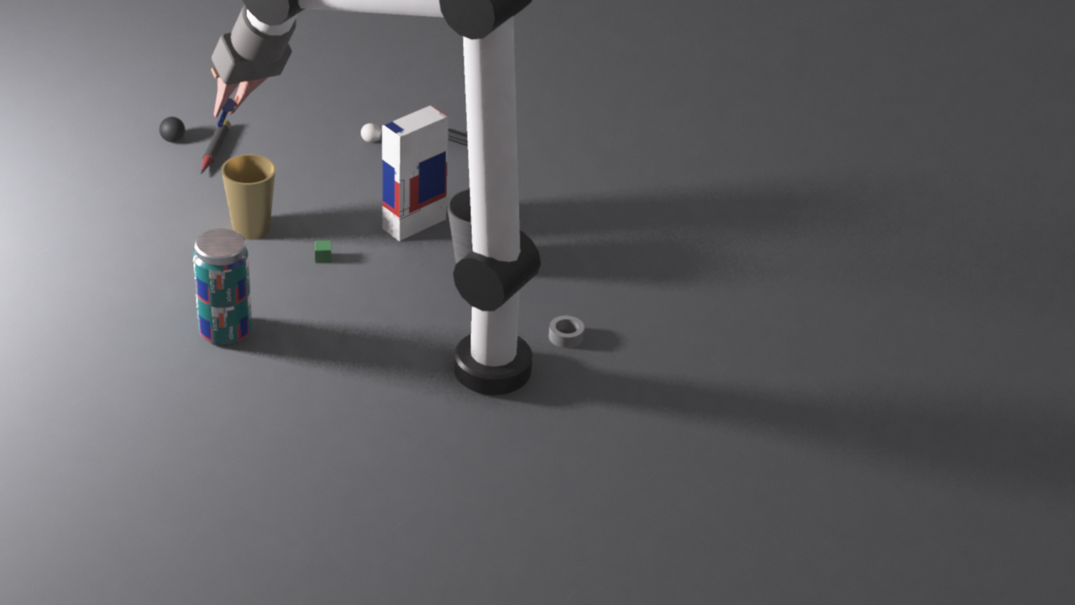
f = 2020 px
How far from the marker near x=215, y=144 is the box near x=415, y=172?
Roughly 0.38 m

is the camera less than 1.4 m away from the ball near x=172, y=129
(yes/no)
No

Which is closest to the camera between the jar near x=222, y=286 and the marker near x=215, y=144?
The jar

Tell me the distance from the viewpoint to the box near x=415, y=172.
Roughly 2.89 m

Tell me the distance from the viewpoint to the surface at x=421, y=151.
Roughly 2.88 m

